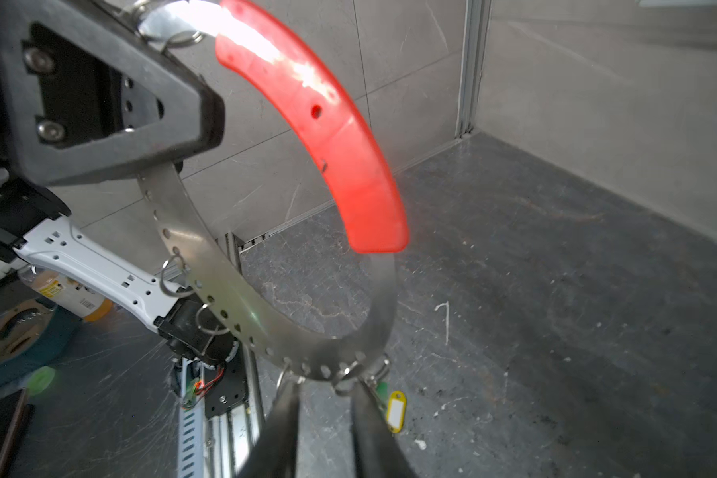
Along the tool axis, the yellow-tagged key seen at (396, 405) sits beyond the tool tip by 16.8 cm.
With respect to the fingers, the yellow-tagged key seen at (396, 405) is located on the right.
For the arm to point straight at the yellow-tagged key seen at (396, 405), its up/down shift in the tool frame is 26.7 cm down.
